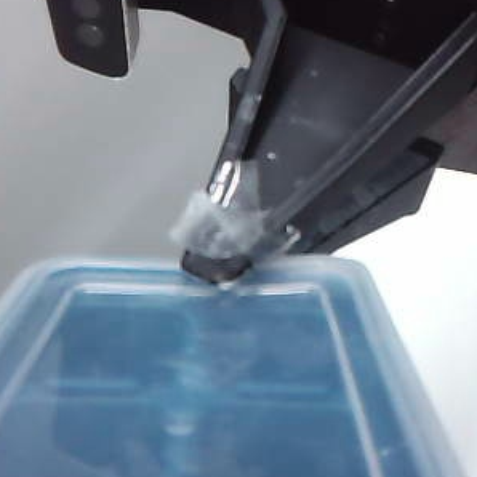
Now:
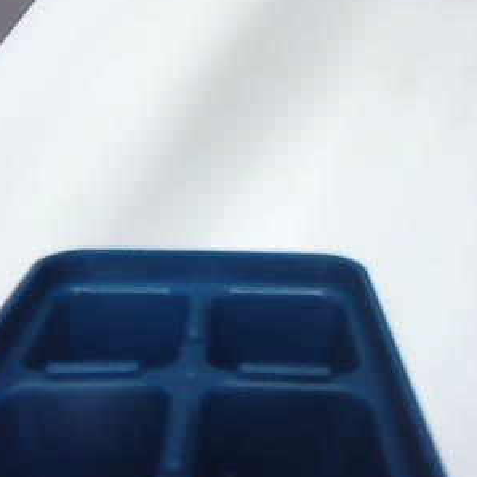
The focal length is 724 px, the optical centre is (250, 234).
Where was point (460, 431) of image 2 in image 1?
out of view
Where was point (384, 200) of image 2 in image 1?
out of view
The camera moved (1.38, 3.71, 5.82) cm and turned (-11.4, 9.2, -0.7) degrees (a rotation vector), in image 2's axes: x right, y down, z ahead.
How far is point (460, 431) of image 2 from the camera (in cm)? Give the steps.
In image 1: out of view, so can't triangulate
Estimated depth: about 29.5 cm
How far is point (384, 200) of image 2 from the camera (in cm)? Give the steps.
In image 1: out of view, so can't triangulate
Estimated depth: about 37.1 cm
